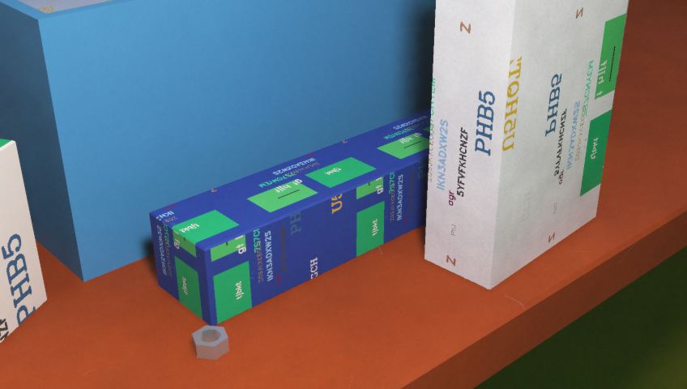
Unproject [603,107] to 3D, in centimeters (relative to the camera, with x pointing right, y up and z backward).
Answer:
(12.1, 4.1, -39.8)

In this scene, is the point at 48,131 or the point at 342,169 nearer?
the point at 48,131

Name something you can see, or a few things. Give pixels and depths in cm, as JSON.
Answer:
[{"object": "box", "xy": [292, 220], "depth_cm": 36.2}]

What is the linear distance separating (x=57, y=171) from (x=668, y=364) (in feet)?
2.873

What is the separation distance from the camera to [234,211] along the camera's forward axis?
1.189 feet

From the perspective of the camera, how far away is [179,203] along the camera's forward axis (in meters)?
0.368

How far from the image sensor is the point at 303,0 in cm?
41.3

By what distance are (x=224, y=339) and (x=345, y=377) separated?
1.97 inches

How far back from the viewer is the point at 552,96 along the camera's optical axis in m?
0.360

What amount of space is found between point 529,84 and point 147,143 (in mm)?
168

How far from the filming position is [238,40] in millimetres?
395

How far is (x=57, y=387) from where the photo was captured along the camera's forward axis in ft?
1.051

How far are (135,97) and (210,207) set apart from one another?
0.057 meters

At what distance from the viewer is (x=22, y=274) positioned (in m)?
0.351

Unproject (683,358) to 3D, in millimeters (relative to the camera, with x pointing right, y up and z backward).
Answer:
(405, -196, -1019)

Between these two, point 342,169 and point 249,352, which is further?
point 342,169

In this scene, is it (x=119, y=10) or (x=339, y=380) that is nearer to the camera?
(x=339, y=380)

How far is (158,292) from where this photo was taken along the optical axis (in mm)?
376
